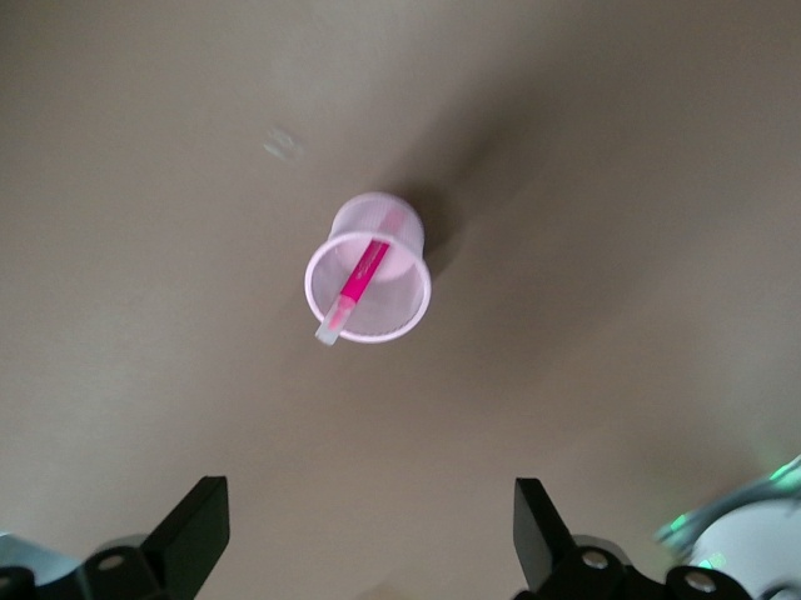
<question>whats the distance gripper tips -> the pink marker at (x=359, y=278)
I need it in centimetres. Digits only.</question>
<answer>21.3</answer>
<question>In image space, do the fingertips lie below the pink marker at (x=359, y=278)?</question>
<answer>yep</answer>
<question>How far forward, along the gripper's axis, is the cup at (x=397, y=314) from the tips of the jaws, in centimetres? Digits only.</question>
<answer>23.9</answer>
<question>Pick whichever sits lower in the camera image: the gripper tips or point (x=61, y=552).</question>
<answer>point (x=61, y=552)</answer>
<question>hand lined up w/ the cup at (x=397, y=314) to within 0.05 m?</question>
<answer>yep</answer>
